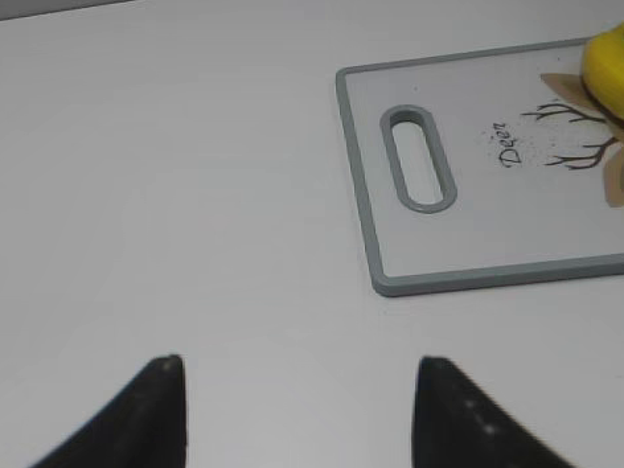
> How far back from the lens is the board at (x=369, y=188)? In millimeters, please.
It's 452 mm away.
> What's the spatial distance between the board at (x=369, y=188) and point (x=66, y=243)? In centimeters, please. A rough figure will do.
It's about 21 cm.
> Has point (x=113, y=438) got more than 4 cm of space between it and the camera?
yes
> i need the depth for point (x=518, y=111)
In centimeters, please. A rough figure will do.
Roughly 49 cm from the viewpoint.
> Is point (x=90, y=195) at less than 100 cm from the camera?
yes
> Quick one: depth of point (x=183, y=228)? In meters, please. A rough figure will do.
Looks like 0.45 m.
